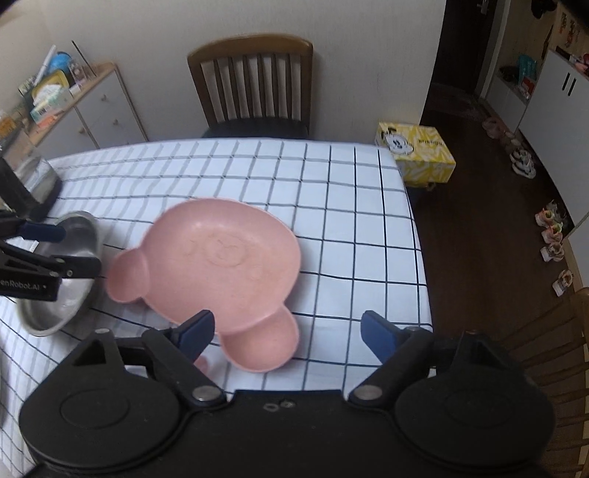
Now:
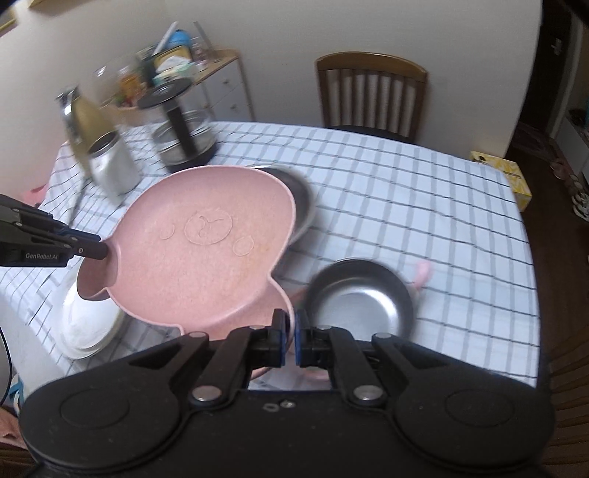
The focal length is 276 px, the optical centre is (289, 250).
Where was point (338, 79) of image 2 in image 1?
[215, 71]
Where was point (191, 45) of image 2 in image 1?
[70, 67]
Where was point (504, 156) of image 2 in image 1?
[420, 123]
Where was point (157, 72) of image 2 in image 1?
[34, 105]
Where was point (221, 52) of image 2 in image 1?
[99, 67]
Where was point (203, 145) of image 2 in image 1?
[41, 194]
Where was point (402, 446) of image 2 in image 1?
on the gripper
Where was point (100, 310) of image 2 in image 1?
out of view
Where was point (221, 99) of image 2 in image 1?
[99, 117]
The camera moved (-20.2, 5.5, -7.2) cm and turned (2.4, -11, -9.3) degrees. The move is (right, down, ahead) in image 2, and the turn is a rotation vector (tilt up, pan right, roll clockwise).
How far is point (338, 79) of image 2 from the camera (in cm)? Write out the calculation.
Same point in image 1: (215, 71)
Lens distortion: too large to triangulate
Depth ~ 96.4 cm
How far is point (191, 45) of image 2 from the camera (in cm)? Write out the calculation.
Same point in image 1: (70, 67)
Lens distortion: too large to triangulate
Depth ~ 91.9 cm
